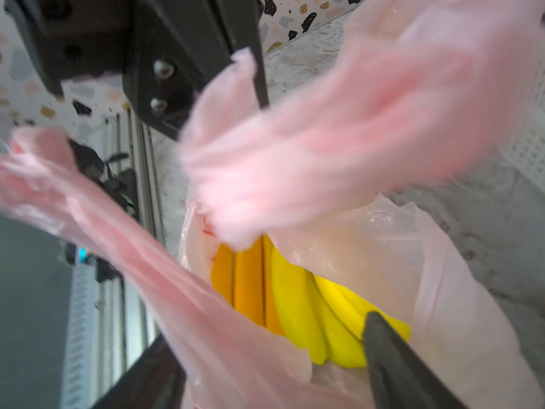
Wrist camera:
How big is the sideways gap from the hand to the yellow banana at [345, 350], and which way?
[A] left: 0.051 m [B] right: 0.051 m
=> [B] right: 0.051 m
The yellow banana at [345, 350]: still ahead of the fingertips after they advance 0.03 m in the direction they face?
[A] No [B] Yes
=> [B] Yes
